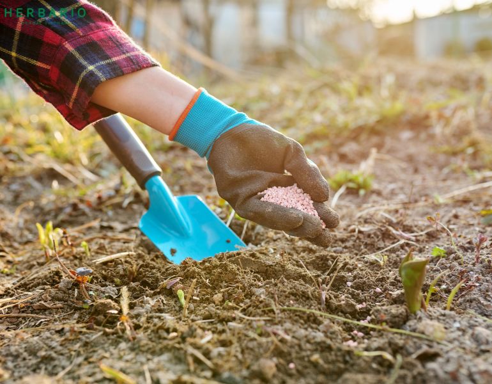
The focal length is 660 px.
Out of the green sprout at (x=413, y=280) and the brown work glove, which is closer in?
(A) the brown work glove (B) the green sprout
(B)
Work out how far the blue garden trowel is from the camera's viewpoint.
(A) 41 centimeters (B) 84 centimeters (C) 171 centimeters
(B)
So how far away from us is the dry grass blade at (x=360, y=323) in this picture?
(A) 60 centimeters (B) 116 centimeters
(A)
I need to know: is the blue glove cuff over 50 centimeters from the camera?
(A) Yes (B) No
(A)
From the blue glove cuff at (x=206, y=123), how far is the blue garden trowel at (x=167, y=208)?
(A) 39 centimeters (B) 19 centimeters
(B)
